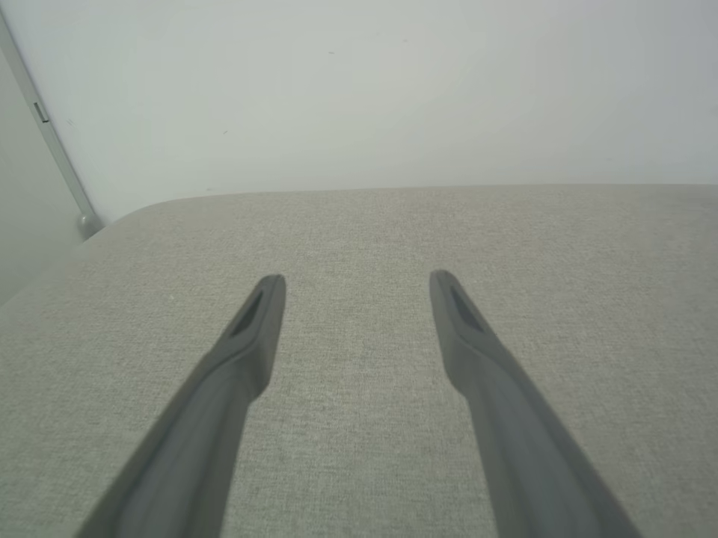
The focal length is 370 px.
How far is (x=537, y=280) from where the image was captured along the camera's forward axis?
0.296 metres

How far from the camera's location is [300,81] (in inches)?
24.46

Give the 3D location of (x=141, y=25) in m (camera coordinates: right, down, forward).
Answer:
(-0.368, -0.412, 0.599)

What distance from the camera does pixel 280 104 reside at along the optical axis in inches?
25.52

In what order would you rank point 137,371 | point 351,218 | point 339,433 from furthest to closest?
point 351,218
point 137,371
point 339,433

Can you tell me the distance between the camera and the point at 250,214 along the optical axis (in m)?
0.457

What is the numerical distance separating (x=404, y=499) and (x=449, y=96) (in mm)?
603

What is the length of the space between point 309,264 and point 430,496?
8.44 inches

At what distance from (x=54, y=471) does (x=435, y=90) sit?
25.63 inches

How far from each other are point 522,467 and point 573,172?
73.2cm

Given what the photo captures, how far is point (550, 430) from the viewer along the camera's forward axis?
6.0 cm

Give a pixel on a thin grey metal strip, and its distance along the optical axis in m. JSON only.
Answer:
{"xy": [40, 119], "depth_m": 0.701}

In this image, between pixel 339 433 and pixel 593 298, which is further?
pixel 593 298

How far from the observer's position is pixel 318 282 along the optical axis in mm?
319

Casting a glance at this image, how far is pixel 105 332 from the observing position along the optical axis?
29.3 cm

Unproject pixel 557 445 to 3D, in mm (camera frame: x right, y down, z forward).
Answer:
(32, 29, 58)

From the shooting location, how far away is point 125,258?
1.290 feet

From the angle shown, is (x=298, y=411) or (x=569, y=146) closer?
(x=298, y=411)
